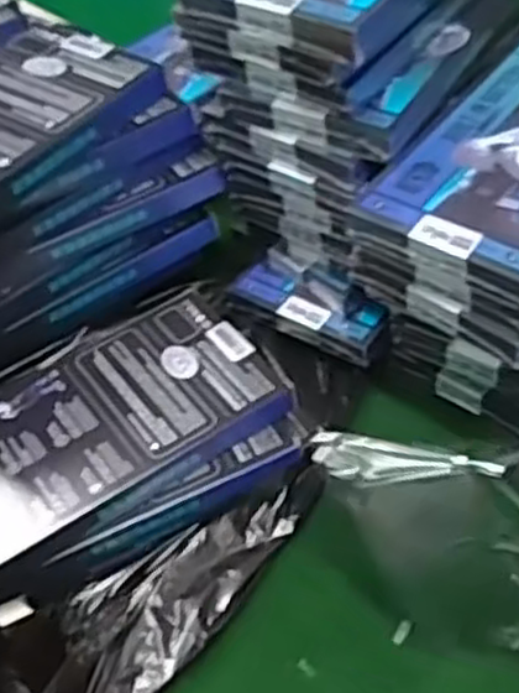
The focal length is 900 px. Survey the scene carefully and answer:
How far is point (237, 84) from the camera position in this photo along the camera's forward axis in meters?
0.454

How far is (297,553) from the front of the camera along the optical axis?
16.92 inches

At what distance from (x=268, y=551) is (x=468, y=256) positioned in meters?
0.171

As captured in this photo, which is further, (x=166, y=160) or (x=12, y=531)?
(x=166, y=160)

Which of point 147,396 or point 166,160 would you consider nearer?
point 147,396

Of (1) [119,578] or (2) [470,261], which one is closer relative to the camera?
(2) [470,261]

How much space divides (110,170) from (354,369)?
0.166 meters

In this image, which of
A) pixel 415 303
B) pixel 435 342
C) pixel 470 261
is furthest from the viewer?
pixel 435 342

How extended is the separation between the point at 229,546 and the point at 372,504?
0.258 ft

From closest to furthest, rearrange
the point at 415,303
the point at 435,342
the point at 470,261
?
the point at 470,261
the point at 415,303
the point at 435,342

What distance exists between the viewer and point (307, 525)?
43.7 cm

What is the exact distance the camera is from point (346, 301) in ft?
1.611

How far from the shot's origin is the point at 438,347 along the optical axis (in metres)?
0.461

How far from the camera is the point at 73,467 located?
42.2cm

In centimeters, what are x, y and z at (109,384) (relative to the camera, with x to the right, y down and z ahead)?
(-7.5, 1.9, 45.7)

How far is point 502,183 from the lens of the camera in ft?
1.304

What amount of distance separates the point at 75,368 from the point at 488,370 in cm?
21.1

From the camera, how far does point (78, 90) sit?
1.532ft

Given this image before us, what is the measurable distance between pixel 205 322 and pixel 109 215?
0.075 metres

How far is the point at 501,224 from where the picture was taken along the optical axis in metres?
0.380

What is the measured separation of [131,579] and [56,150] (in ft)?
0.683

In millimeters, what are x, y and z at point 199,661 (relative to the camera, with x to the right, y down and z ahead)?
(-27, 141, 398)

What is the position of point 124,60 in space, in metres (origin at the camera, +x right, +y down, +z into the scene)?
(-0.069, -0.147, 0.482)
